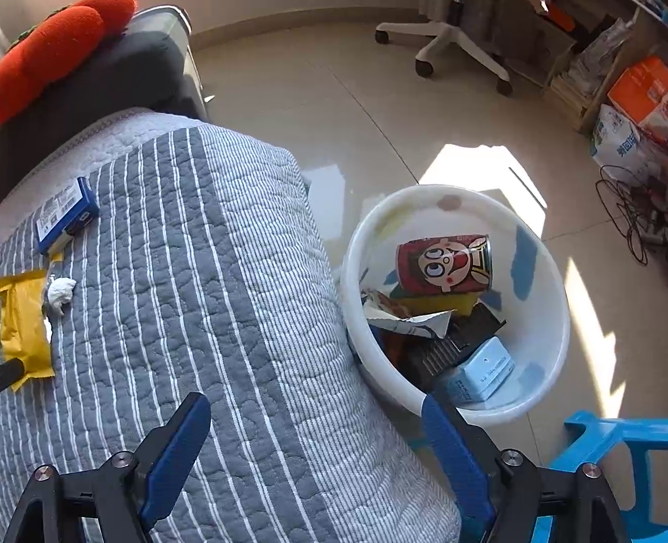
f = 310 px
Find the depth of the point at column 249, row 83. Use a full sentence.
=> The camera sees the point at column 249, row 83 at a depth of 34.0 inches.
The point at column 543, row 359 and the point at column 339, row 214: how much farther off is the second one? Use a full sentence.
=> From the viewpoint, the point at column 339, row 214 is farther than the point at column 543, row 359 by approximately 16.2 inches.
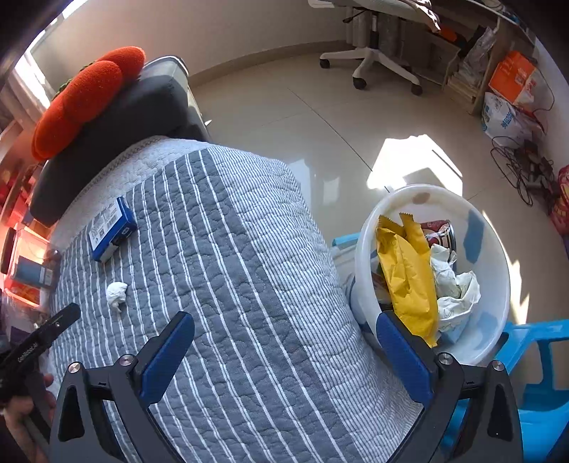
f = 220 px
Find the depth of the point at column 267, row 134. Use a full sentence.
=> The camera sees the point at column 267, row 134 at a depth of 27.5 inches.
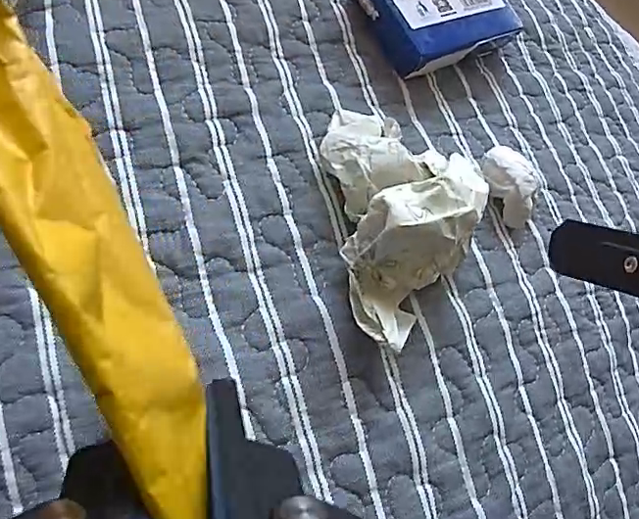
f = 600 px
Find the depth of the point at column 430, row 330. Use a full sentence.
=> The camera sees the point at column 430, row 330 at a depth of 10.0 inches.
